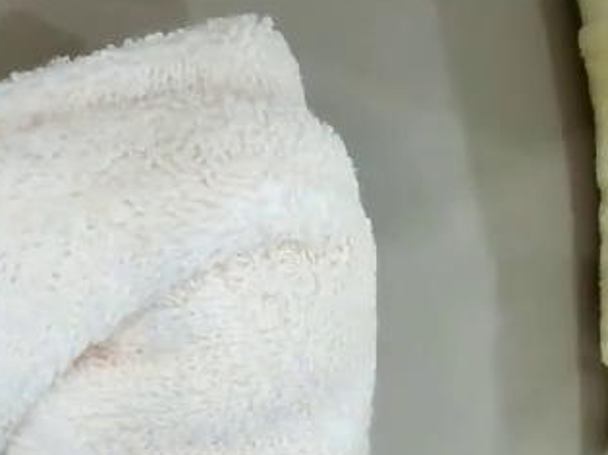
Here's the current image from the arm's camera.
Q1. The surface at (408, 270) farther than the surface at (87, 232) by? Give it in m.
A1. 0.113

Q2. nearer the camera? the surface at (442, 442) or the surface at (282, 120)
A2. surface at (282, 120)

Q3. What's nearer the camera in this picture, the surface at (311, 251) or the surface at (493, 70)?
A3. surface at (311, 251)

